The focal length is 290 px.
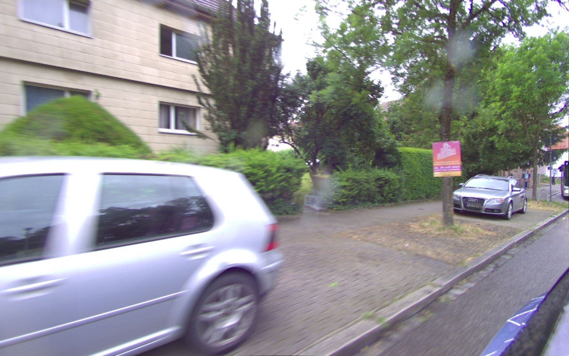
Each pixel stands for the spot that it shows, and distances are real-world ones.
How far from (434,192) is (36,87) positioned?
16720 millimetres

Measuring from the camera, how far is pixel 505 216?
9.81 meters

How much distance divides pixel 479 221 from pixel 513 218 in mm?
2136

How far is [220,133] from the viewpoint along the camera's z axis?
8.38 metres

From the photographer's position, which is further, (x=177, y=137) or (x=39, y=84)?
(x=177, y=137)

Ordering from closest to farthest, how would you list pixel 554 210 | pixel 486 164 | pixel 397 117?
pixel 554 210, pixel 486 164, pixel 397 117

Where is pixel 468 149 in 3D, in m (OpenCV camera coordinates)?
(11.68, -1.52, 18.25)

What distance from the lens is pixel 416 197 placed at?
1372 centimetres

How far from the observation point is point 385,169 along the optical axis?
488 inches

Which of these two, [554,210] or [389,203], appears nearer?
[389,203]

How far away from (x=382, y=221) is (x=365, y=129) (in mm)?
3403

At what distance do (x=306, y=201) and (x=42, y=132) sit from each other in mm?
7591

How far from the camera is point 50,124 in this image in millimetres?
5619

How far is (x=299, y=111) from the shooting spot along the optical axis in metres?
11.1

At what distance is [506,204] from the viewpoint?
9.54 metres

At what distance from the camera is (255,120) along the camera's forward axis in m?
9.33

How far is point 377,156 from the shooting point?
13717 millimetres

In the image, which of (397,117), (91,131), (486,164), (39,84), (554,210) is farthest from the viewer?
(397,117)

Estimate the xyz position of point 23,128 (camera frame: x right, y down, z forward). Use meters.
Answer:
(-4.84, -0.83, 5.53)

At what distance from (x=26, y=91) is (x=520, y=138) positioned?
23679 millimetres

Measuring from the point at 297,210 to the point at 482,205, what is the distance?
244 inches

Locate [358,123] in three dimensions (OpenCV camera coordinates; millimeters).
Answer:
(2670, -1675, 10088)
